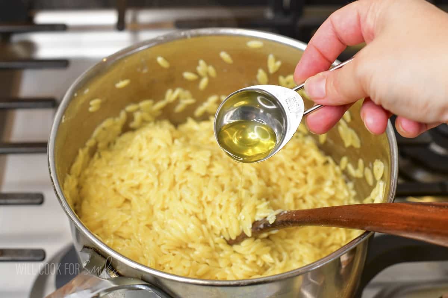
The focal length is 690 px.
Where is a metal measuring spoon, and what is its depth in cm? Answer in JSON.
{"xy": [264, 112], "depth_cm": 37.7}
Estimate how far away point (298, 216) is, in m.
0.355
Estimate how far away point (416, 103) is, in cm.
31.3
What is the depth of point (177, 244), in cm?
38.6
